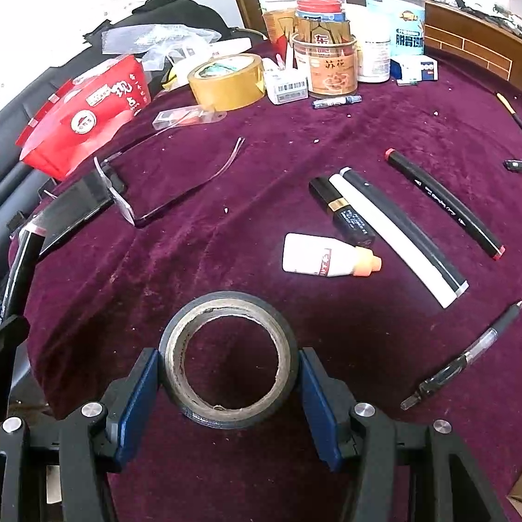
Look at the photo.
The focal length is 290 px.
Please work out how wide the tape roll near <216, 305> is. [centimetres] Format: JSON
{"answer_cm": 5.5}
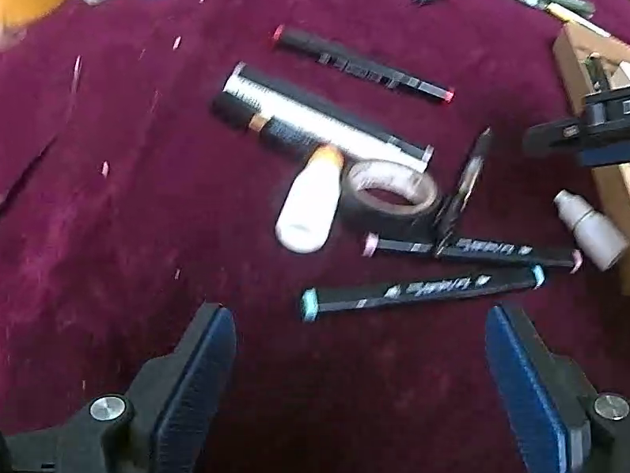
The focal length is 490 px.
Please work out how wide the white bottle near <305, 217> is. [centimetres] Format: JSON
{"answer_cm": 2.7}
